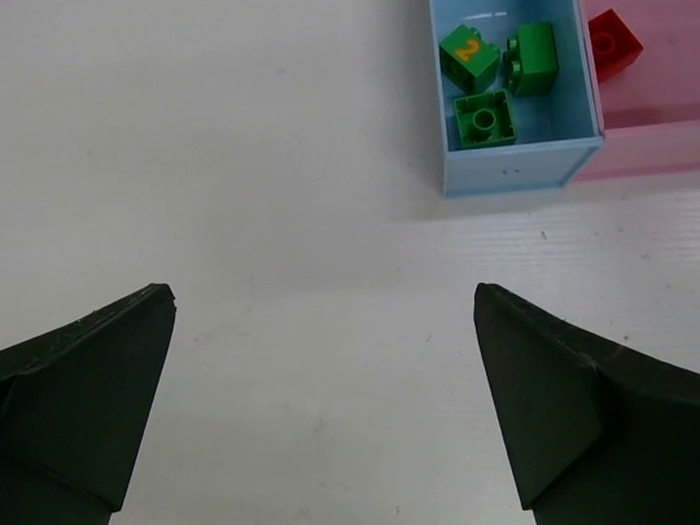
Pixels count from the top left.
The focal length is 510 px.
At a 12 millimetres opening, is the green brick seen at [533, 53] narrow enough for the gripper fingers?
(A) Yes (B) No
B
Which way must the green brick seen at [533, 53] move to be centred horizontally in the photo, right or left?
(A) right (B) left
B
